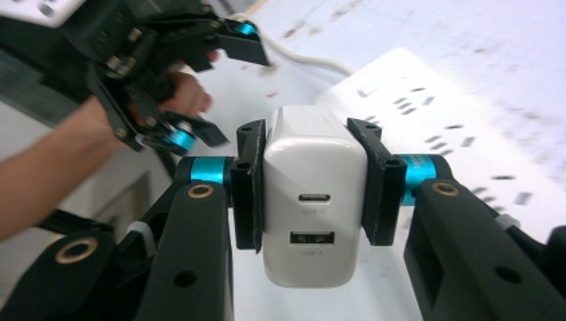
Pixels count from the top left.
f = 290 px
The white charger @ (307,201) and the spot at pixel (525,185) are 0.124 m apart.
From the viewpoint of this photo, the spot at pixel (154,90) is 0.228 m away.
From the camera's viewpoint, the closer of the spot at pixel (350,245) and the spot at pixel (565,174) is the spot at pixel (350,245).
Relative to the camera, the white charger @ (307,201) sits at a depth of 0.094 m.
